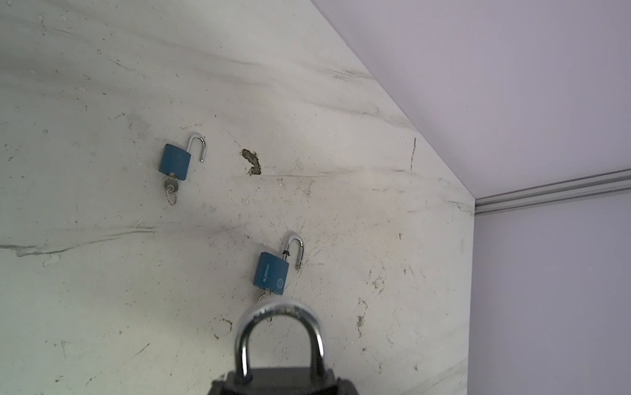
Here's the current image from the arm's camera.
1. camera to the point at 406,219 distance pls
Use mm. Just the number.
564
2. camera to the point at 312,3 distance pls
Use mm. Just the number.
485
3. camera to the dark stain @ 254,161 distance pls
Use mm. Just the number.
355
